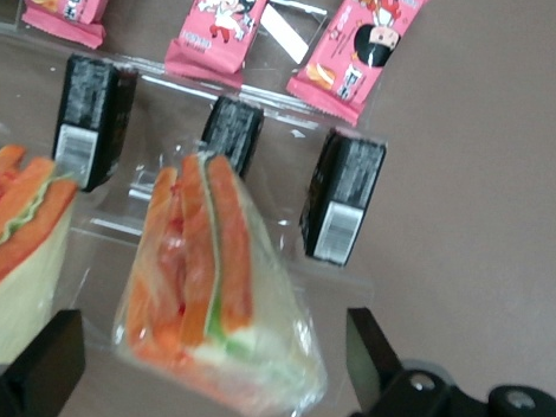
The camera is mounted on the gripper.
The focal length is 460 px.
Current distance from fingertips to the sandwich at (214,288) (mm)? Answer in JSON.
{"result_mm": 10}
